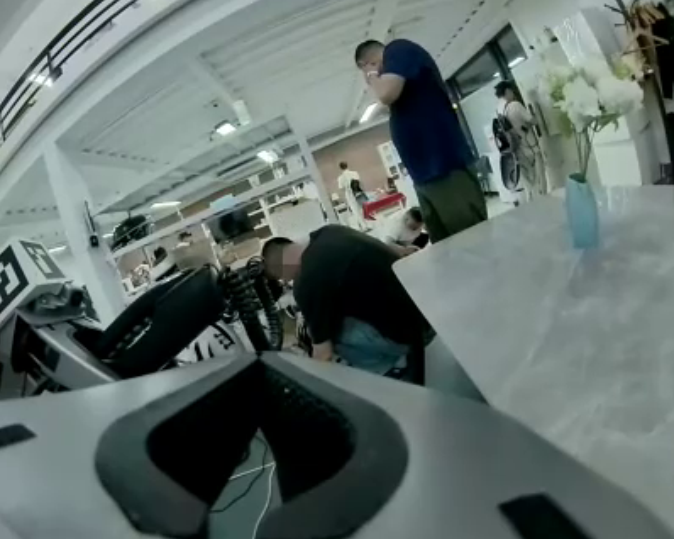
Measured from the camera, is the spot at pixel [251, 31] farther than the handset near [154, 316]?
yes
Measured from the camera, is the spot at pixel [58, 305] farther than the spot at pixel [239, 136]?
no
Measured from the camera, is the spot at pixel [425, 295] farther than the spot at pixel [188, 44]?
no
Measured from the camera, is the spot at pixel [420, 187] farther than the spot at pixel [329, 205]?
no
